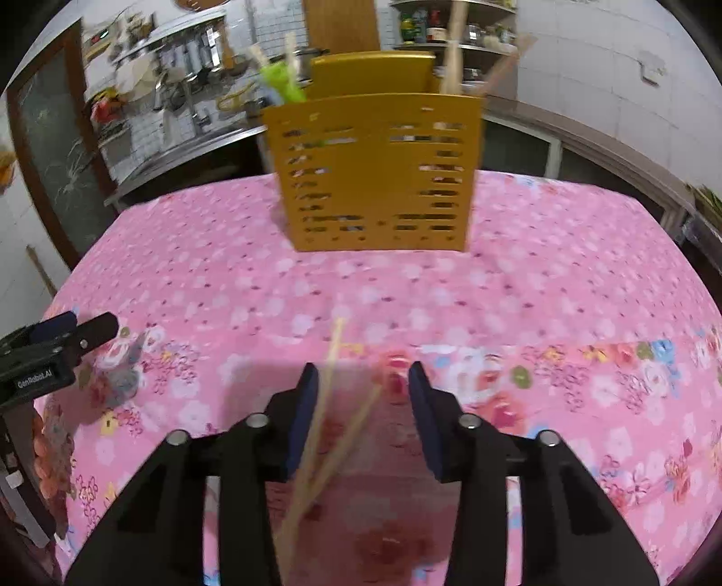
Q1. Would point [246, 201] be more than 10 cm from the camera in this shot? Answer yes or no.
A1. yes

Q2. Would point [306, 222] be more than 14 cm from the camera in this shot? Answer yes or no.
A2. yes

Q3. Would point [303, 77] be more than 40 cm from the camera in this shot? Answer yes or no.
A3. yes

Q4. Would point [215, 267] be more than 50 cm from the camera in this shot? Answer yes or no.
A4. no

